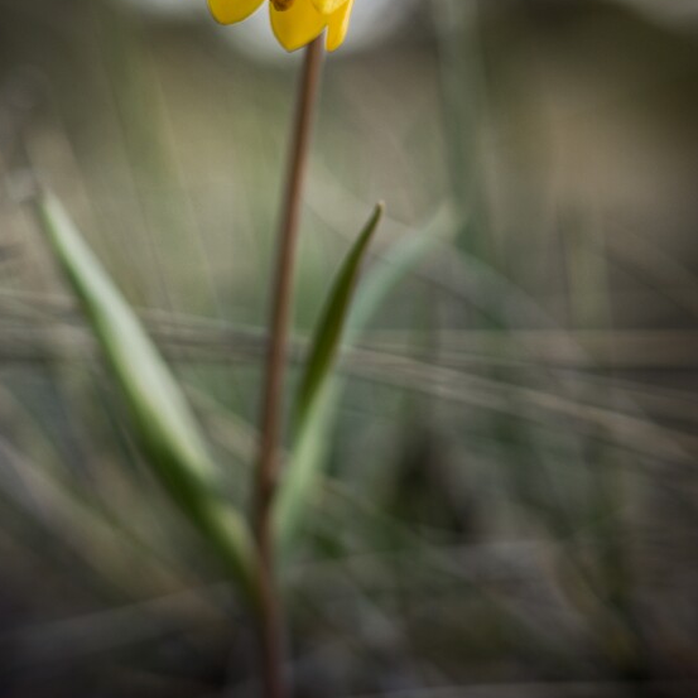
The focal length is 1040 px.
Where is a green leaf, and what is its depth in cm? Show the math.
Position in the image: (150, 398)
Opposite edges: (44, 197), (253, 591)
Size in the image = √((253 − 44)² + (591 − 197)²) = 446 px
Actual size ≈ 4.9 cm
Distance = focal length × actual size / size in the image = 1040 × 4.9 / 446 = 11.4 cm
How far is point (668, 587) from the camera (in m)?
0.157
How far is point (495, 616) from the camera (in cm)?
14.7
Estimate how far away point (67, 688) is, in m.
0.155
